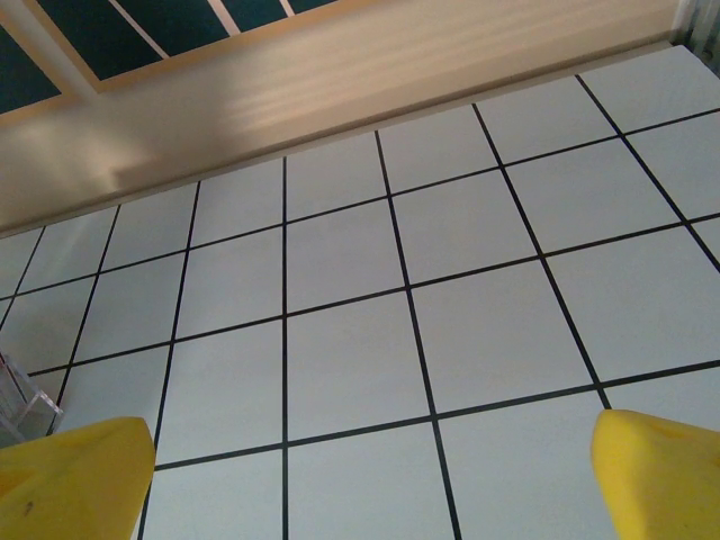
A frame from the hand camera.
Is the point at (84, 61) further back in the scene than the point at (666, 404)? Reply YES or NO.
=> YES
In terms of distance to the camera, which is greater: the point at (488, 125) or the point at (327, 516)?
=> The point at (488, 125)
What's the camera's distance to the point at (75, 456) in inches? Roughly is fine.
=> 3 inches
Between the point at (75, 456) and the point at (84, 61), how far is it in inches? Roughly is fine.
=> 18 inches
